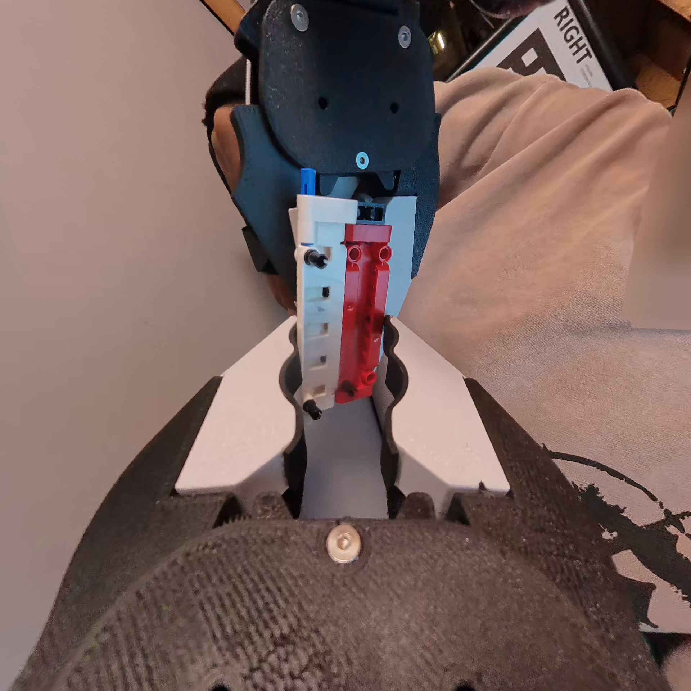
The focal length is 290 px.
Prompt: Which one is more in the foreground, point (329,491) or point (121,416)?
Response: point (121,416)

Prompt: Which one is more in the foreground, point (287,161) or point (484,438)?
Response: point (484,438)

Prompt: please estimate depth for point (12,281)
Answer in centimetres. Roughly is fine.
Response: 11

